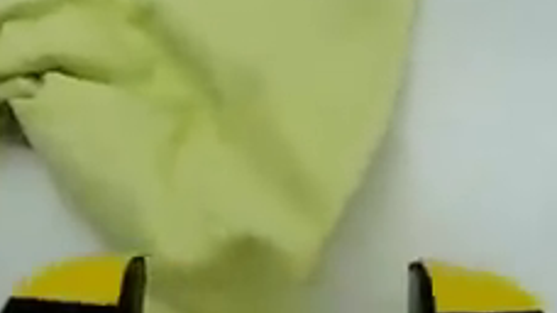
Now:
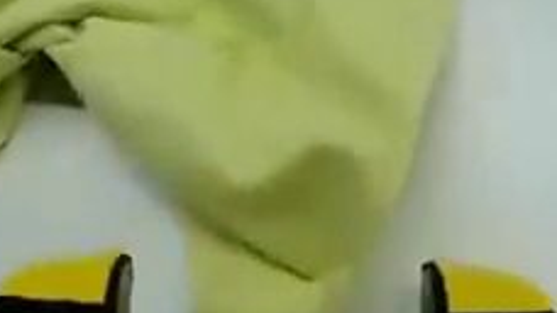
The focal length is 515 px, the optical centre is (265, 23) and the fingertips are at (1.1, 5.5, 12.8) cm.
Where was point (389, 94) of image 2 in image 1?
[323, 179]
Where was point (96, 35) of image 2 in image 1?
[55, 92]
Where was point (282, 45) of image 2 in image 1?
[227, 116]
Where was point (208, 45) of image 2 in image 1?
[160, 108]
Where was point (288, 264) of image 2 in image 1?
out of view
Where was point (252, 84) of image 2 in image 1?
[194, 158]
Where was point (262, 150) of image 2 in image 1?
[196, 228]
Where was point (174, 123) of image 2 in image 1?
[122, 190]
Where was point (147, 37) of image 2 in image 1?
[103, 98]
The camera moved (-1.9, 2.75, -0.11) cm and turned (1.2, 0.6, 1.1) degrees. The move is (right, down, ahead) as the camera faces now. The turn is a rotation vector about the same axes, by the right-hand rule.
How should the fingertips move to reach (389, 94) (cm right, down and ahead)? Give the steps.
In image 1: (323, 179)
Lens distortion: small
Corrected for the turn = (323, 179) rotated by (-1.2, -0.6, -1.1) degrees = (321, 190)
Disparity in y = 190 - 94 = 96 px
Pixels from centre = 190 - 23 = 167 px
Depth = (focal length · move down - pixels from centre · move ahead) / disparity = (515 · 2.75 - 167 · (-0.11)) / 96 = (1416.25 - (-18.37)) / 96 = 1434.62 / 96 = 14.9 cm
Right of the camera = (x - centre x) · depth / focal length = (389 - 265) · 14.9 / 515 = 3.6 cm
Down from the camera = (y - centre y) · depth / focal length = (94 - 23) · 14.9 / 515 = 2.1 cm
From the fingertips = (right, down, depth) - fingertips = (3.6, 2.1, 14.9) - (1.1, 5.5, 12.8) = (2.5, -3.4, 2.1) cm
Between the fingers? no
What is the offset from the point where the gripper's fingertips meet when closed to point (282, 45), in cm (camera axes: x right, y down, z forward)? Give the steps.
In image 1: (227, 116)
Lens distortion: small
Corrected for the turn = (227, 116) rotated by (-1.2, -0.6, -1.1) degrees = (223, 128)
Disparity in y = 128 - 45 = 83 px
Pixels from centre = 128 - 23 = 105 px
Depth = (focal length · move down - pixels from centre · move ahead) / disparity = (515 · 2.75 - 105 · (-0.11)) / 83 = (1416.25 - (-11.55)) / 83 = 1427.8 / 83 = 17.2 cm
Right of the camera = (x - centre x) · depth / focal length = (282 - 265) · 17.2 / 515 = 0.6 cm
Down from the camera = (y - centre y) · depth / focal length = (45 - 23) · 17.2 / 515 = 0.7 cm
From the fingertips = (right, down, depth) - fingertips = (0.6, 0.7, 17.2) - (1.1, 5.5, 12.8) = (-0.5, -4.8, 4.4) cm
Between the fingers? no
